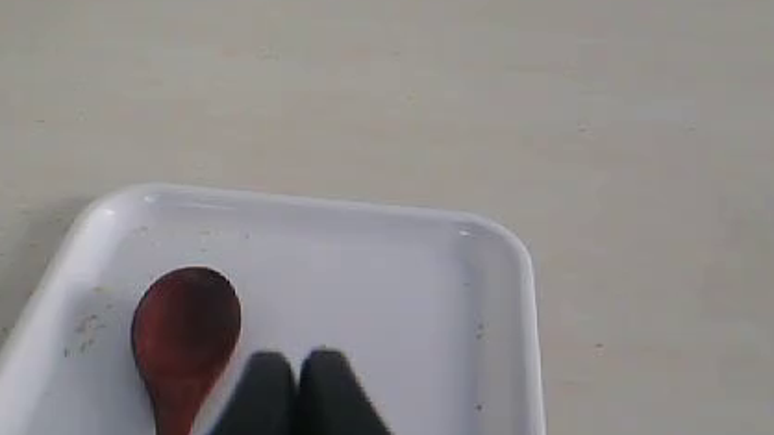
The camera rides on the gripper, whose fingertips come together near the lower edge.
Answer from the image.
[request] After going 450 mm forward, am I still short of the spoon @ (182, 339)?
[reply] Nope.
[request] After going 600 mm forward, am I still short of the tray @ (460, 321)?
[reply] Nope.
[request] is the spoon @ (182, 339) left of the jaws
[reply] Yep.
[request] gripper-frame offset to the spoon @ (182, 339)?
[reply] Left 46 mm, down 111 mm, forward 206 mm.
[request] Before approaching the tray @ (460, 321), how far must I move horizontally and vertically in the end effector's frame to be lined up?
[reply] Right 66 mm, down 117 mm.
